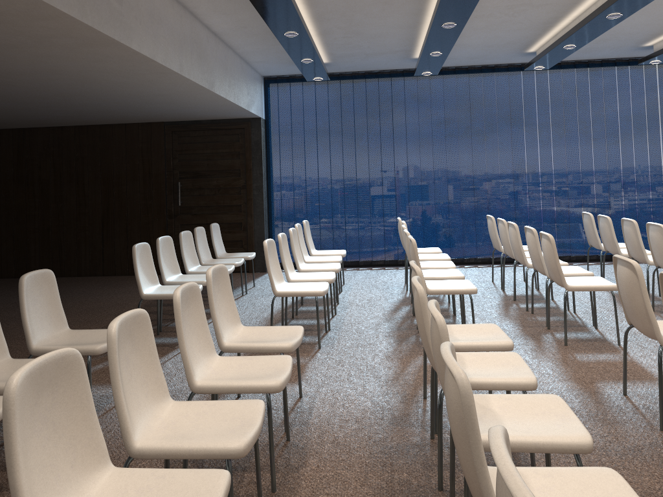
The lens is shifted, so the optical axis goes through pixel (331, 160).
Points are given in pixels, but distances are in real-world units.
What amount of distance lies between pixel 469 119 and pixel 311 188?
9.03ft

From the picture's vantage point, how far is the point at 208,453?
2.01m

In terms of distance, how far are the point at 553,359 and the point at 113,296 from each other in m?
5.49

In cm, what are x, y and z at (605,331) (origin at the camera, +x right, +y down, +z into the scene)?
(241, 149, 498)

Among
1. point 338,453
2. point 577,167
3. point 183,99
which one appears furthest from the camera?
point 577,167

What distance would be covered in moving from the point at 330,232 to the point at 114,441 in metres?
6.11

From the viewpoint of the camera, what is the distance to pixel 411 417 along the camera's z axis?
131 inches

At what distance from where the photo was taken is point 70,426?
5.89 ft

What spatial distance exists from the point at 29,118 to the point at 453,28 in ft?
20.2

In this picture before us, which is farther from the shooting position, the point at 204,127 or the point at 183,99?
the point at 204,127

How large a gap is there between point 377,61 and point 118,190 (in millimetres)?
4638

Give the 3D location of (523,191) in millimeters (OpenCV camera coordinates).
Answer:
(3013, 486, 8906)

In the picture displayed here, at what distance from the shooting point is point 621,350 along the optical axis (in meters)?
4.43

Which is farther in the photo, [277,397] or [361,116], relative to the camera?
[361,116]

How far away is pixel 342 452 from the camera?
9.60 ft

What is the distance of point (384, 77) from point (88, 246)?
18.1ft

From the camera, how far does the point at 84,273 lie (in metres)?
9.18

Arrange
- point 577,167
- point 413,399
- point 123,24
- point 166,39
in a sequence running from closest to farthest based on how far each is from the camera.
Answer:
point 413,399
point 123,24
point 166,39
point 577,167

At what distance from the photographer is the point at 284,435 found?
315cm

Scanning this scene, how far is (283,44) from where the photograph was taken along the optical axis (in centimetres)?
626

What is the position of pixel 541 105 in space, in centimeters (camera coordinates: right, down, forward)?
(330, -87, 890)

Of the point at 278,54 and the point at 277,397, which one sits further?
the point at 278,54

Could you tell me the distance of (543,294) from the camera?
21.7 ft
